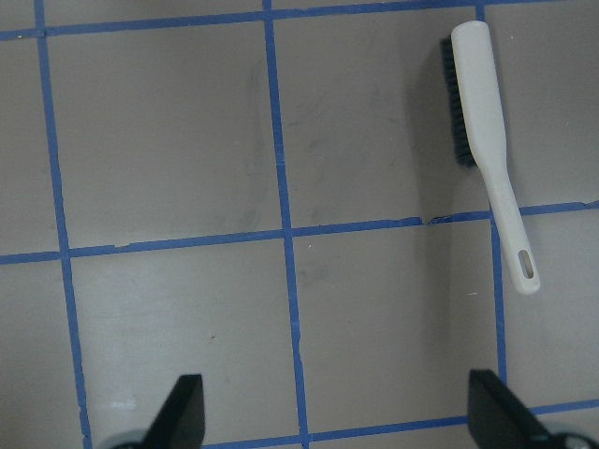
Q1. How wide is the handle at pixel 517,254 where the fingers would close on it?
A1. It measures about 2.4cm.

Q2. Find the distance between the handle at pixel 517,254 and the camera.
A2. Somewhere near 41.8cm.

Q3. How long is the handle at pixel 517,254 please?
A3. I'd say 12.4cm.

